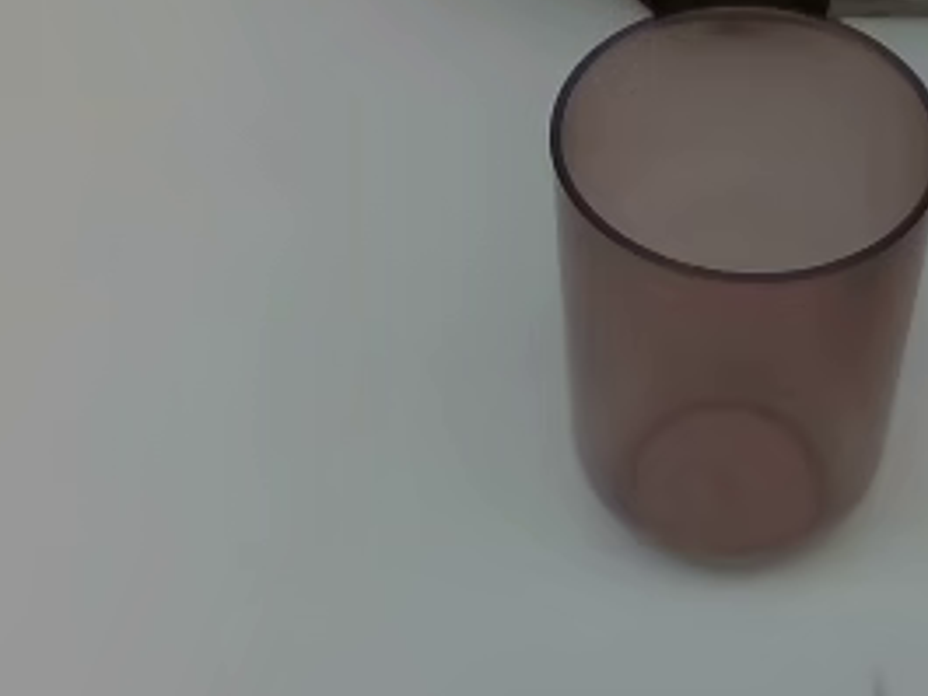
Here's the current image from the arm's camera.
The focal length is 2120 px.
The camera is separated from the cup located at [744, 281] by 35.4 centimetres.
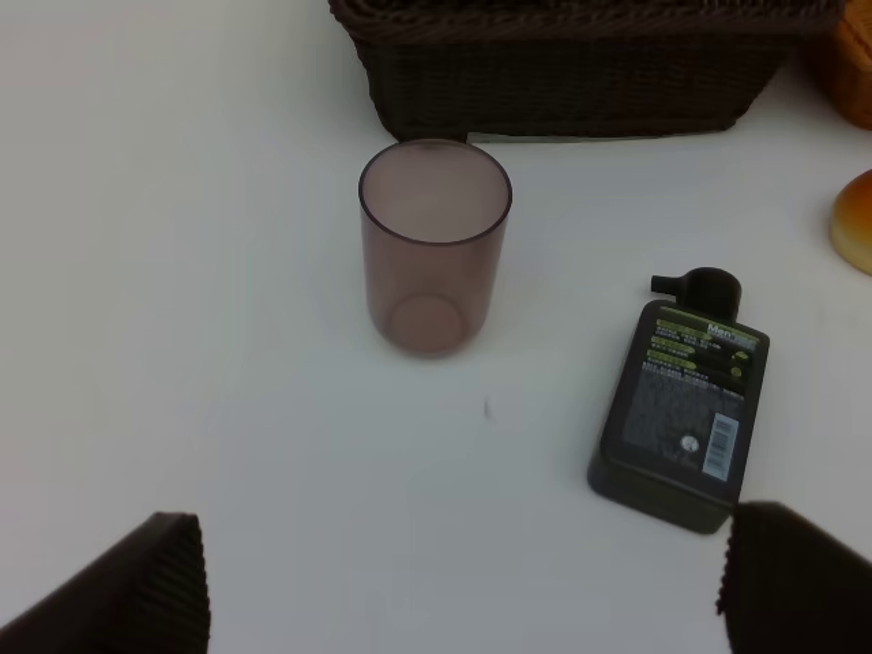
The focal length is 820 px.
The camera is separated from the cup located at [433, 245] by 35.3 centimetres.
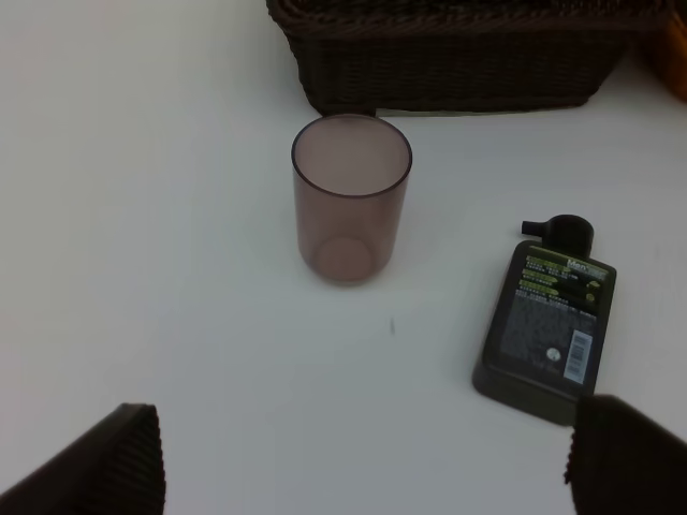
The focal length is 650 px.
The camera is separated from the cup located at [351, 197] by 35.2 centimetres.
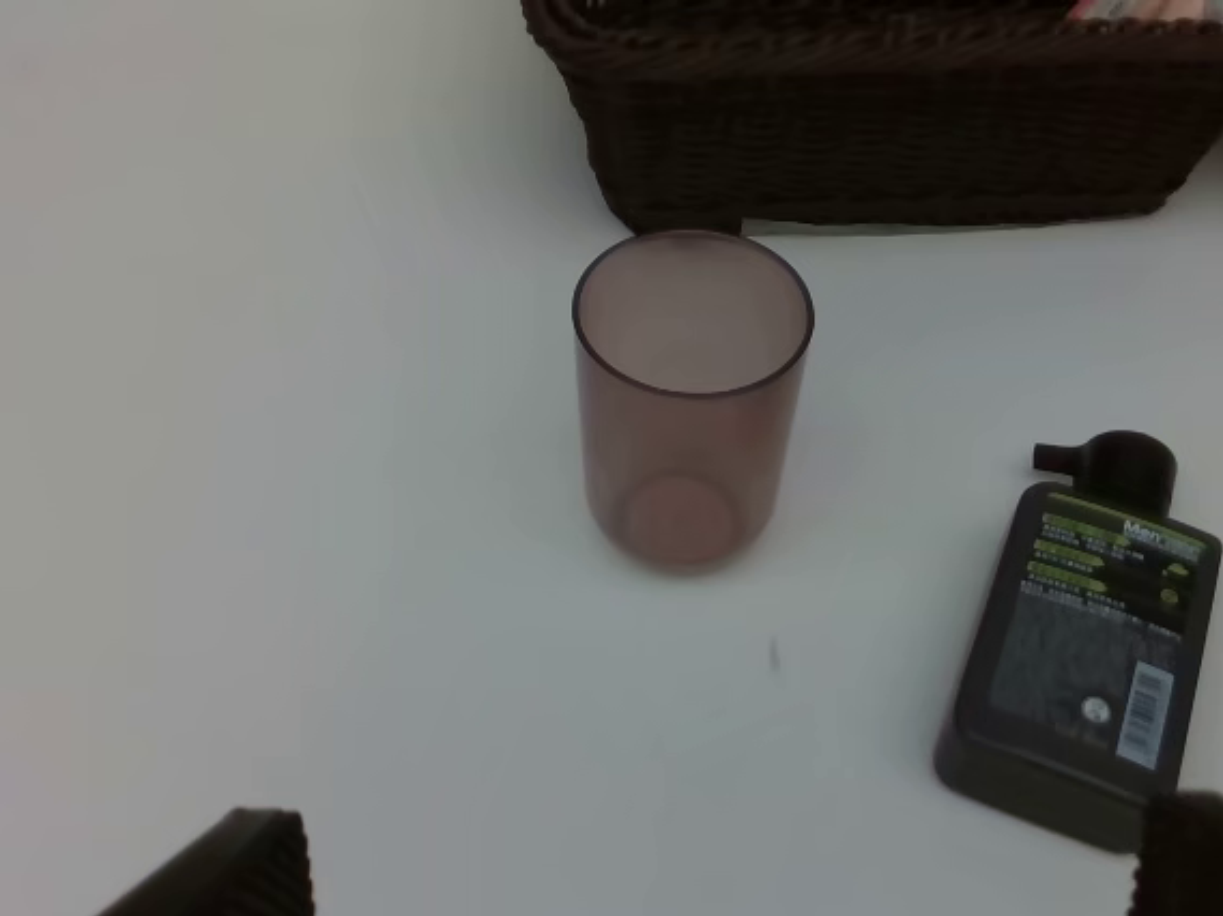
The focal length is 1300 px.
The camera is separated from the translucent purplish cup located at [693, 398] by 35.3 centimetres.
